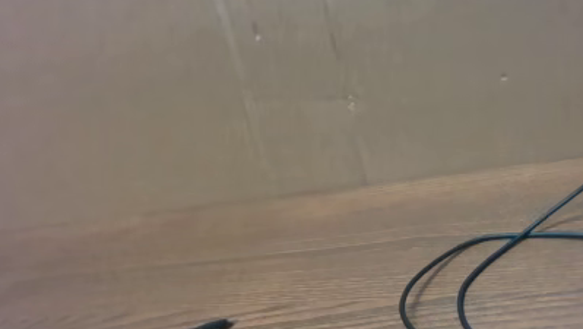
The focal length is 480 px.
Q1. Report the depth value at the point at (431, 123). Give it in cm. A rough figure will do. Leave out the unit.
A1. 59

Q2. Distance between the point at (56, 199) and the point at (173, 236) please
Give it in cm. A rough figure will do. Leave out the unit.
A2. 30

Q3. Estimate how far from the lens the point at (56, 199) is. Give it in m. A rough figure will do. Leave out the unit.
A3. 0.86

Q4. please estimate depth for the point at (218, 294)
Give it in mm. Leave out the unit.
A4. 498

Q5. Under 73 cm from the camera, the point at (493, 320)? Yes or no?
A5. Yes.

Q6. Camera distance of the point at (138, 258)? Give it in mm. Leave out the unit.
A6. 650

